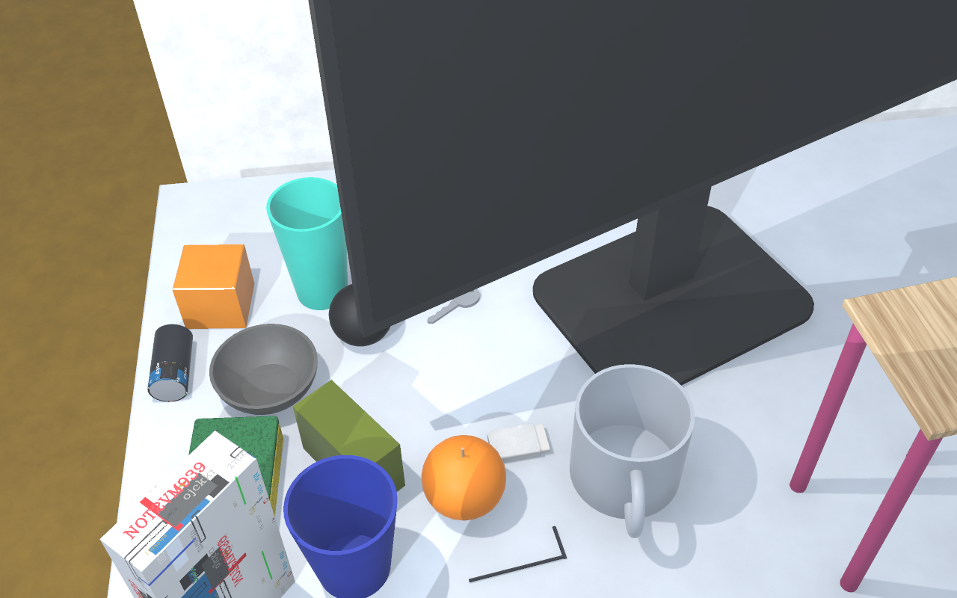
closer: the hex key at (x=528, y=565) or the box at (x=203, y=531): The box
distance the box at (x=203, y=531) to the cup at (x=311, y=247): 31.2 centimeters
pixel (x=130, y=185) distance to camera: 245.1 centimeters
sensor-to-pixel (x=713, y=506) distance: 82.4 centimeters
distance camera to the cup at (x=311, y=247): 89.3 centimeters
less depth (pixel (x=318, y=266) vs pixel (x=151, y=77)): Pixel (x=318, y=266)
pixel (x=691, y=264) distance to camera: 95.6 centimeters
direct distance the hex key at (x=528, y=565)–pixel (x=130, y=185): 192.7 centimeters
